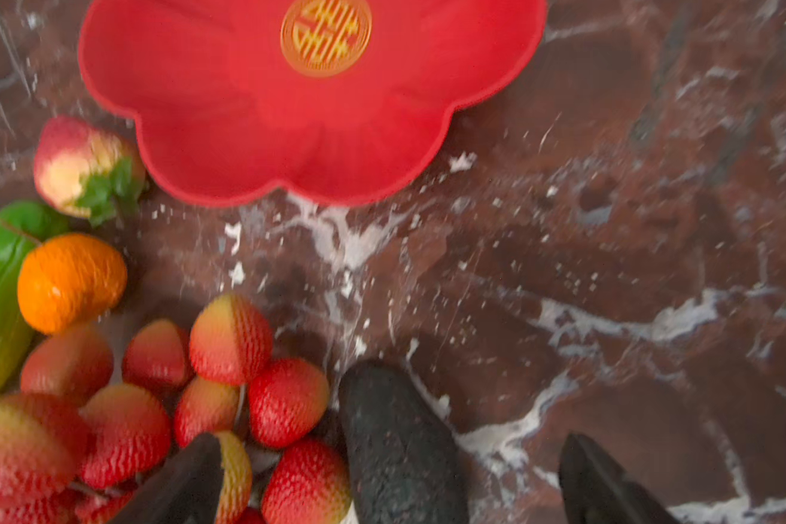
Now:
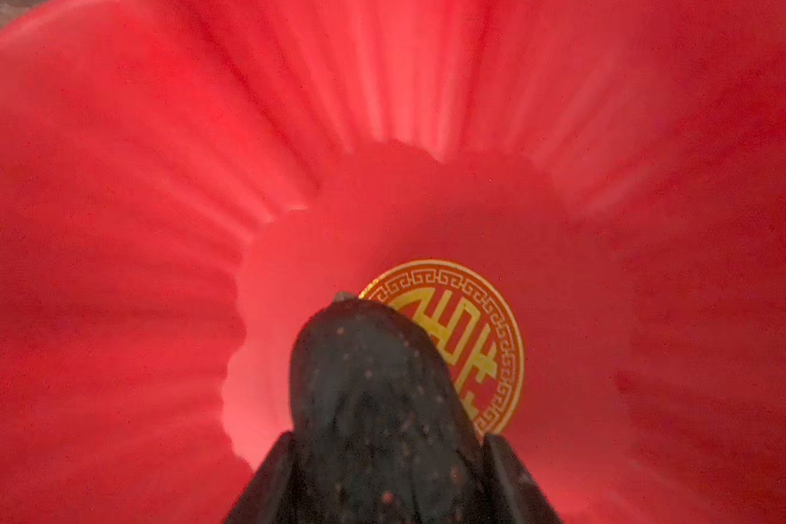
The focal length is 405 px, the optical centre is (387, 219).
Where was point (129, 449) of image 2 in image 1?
[183, 61]
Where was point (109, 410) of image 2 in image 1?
[174, 42]
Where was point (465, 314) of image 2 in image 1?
[341, 7]
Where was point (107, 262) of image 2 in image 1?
out of view
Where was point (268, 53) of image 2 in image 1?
out of view
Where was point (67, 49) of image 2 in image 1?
out of view
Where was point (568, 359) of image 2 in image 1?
[393, 18]
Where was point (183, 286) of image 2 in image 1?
[206, 5]
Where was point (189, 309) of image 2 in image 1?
[209, 16]
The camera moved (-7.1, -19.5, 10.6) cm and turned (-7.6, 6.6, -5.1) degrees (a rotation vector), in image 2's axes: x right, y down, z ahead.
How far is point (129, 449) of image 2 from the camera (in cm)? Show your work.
Match in image 1: (183, 61)
Lens distortion: small, but non-square pixels can throw off triangulation
Depth by eye ≈ 11.3 cm
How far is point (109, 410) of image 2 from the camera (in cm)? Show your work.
Match in image 1: (174, 42)
Lens distortion: small, but non-square pixels can throw off triangulation
Depth by eye ≈ 11.1 cm
